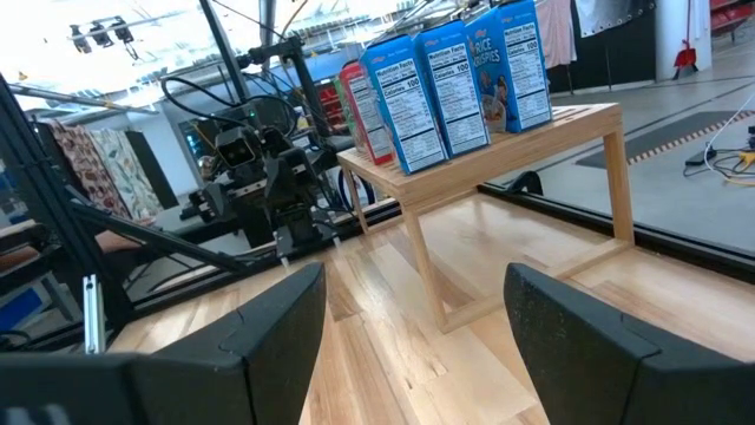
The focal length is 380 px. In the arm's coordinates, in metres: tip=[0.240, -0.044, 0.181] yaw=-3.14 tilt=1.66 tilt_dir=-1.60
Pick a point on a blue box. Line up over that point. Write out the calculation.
Blue box: at (389, 59)
Spot straight below the gripper: below the image
Error right in the image ≈ 0.026 m
Error up in the image ≈ 0.273 m
Image right, in the arm's axes = (cos(yaw), sin(yaw)) = (cos(-3.14), sin(-3.14)) = (-1.000, -0.002)
Image up, in the arm's axes = (-sin(yaw), cos(yaw)) = (0.002, -1.000)
Move = error right × image right + error up × image up = 0.026 × (-1.000, -0.002) + 0.273 × (0.002, -1.000) = (-0.025, -0.273) m
Goal = tip + move = (0.240, -0.044) + (-0.025, -0.273) = (0.215, -0.317) m
Distance to move = √((-0.025)² + (-0.273)²) = 0.274 m
Lined up before moving (within 0.02 m)? 0.274 ≥ 0.02, so no
